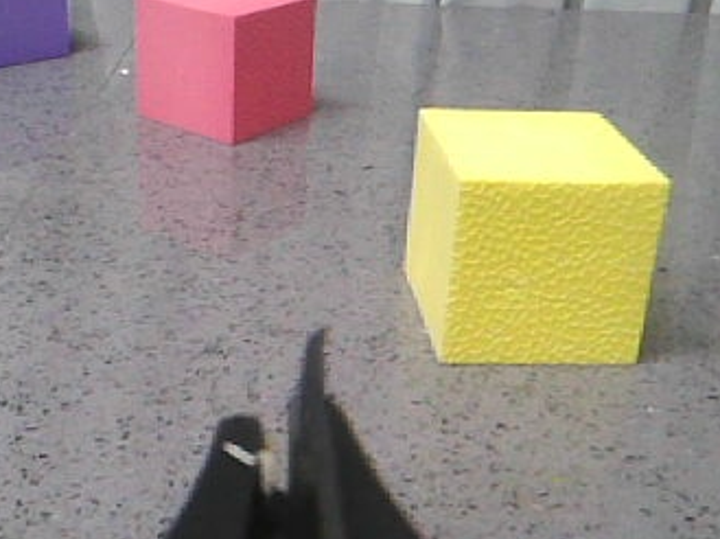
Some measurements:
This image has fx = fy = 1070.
Q1. What width must the gripper clear to close on the yellow cube @ 537,218 in inches?
A1. 3.1

Q2. Checking: how far is the red cube @ 224,47 from my camera right now in inches?
A2. 18.6

Q3. distance from camera to the yellow cube @ 537,218 in inches?
A3. 11.9

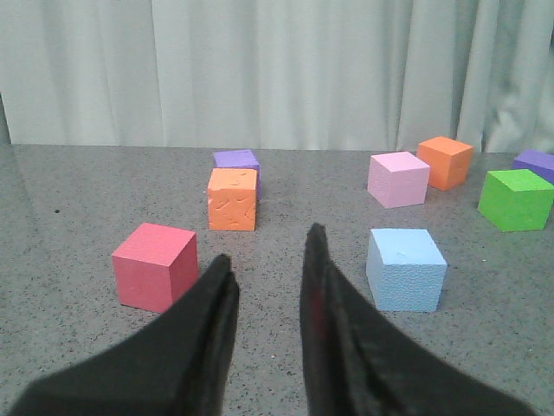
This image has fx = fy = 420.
Q4. What width must the gripper clear to close on the blue block @ 407,264 in inches?
A4. 3.3

Q5. Checking: how far is the blue block @ 407,264 from my camera right now in inches?
A5. 15.8

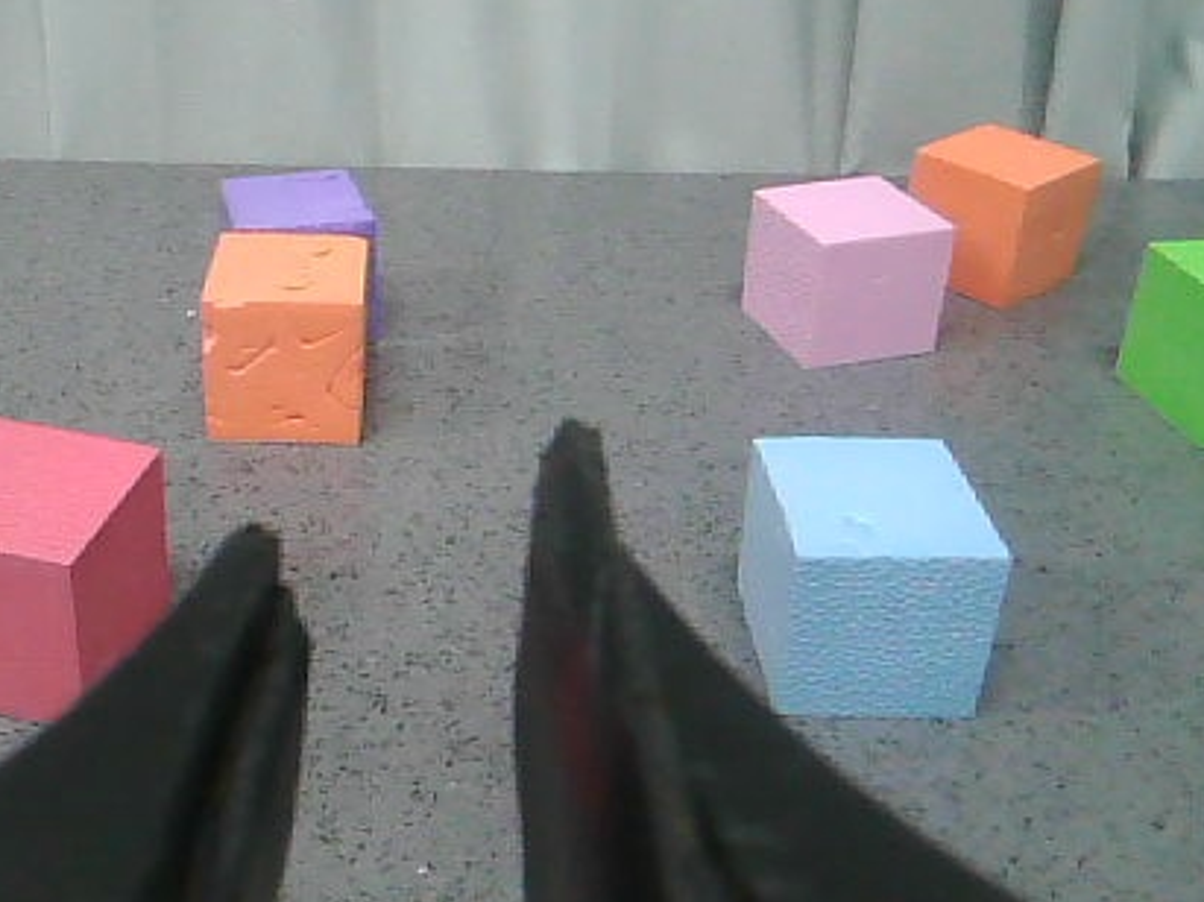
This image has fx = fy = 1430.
Q6. Checking: how far is the blue block @ 877,560 from my camera right now in inches?
A6. 15.8

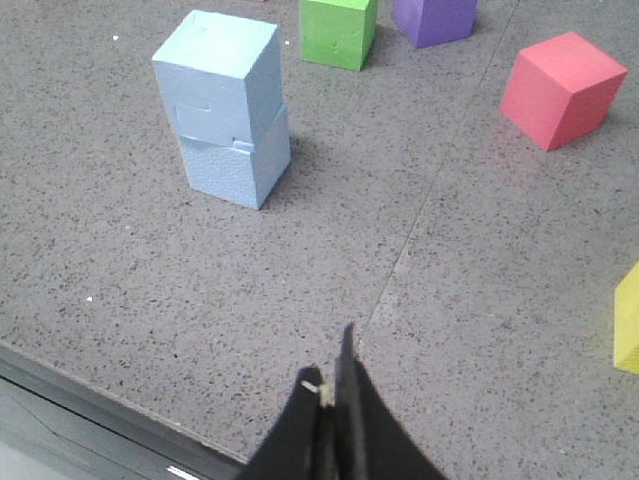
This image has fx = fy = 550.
Q7. Checking: how far is the blue block @ 218,67 from my camera right now in inches?
A7. 13.1

